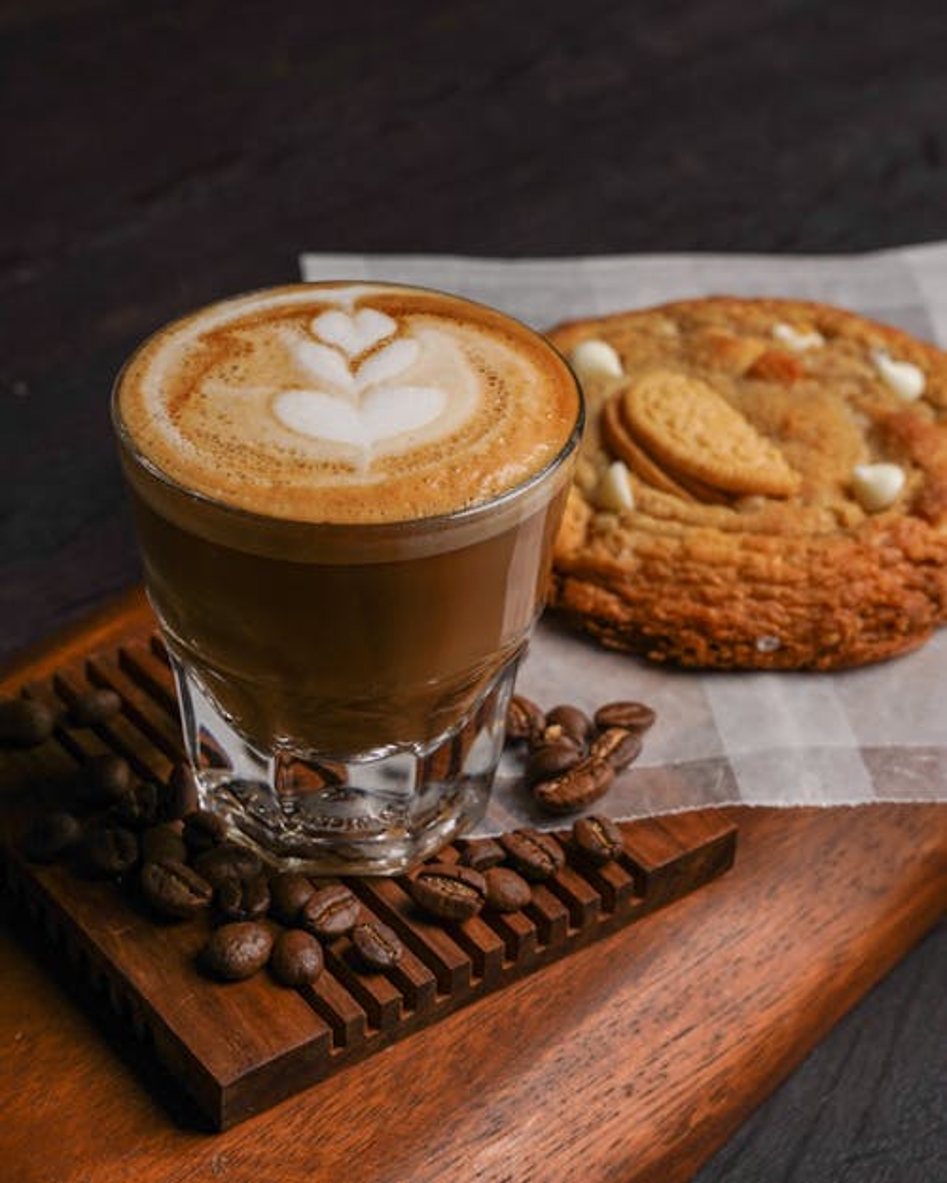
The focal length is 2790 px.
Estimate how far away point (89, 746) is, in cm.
51.5
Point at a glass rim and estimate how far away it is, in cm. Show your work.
Position in the image: (330, 525)
Opposite edges: (114, 423), (580, 438)
Apparent span = sqrt((580 - 114)**2 + (438 - 423)**2) = 466 px
True span ~ 7.5 cm
Depth = focal length * true span / apparent span = 2790 * 7.5 / 466 = 44.9 cm
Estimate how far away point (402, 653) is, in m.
0.469
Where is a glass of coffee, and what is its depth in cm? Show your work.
Position in the image: (347, 555)
Opposite edges: (347, 288), (347, 867)
Apparent span = 867 - 288 = 579 px
True span ~ 9.8 cm
Depth = focal length * true span / apparent span = 2790 * 9.8 / 579 = 47.2 cm
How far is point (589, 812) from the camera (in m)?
0.513
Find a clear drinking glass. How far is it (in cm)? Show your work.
Position in the image: (345, 659)
Opposite edges: (160, 621), (508, 697)
Apparent span = sqrt((508 - 160)**2 + (697 - 621)**2) = 356 px
True span ~ 6.1 cm
Depth = focal length * true span / apparent span = 2790 * 6.1 / 356 = 47.8 cm
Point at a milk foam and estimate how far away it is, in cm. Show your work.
Position in the image: (347, 402)
Opposite edges: (116, 402), (578, 409)
Apparent span = sqrt((578 - 116)**2 + (409 - 402)**2) = 462 px
True span ~ 7.8 cm
Depth = focal length * true span / apparent span = 2790 * 7.8 / 462 = 47.1 cm
